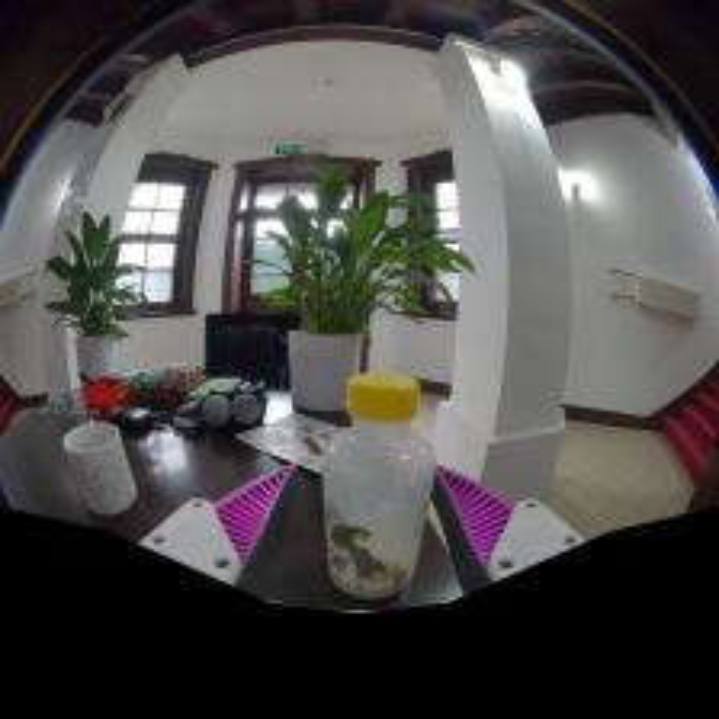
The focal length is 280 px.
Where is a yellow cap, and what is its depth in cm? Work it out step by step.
Location: (370, 396)
Edges: (348, 396), (418, 396)
Apparent size = 418 - 348 = 70 px
True size ~ 3.7 cm
Depth = focal length * true size / apparent size = 280 * 3.7 / 70 = 14.8 cm
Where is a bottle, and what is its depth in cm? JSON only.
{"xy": [377, 476], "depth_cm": 13.2}
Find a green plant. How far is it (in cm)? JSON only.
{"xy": [370, 264], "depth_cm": 57.6}
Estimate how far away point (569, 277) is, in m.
0.940
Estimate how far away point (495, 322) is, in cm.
102.9
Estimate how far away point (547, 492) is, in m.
1.175
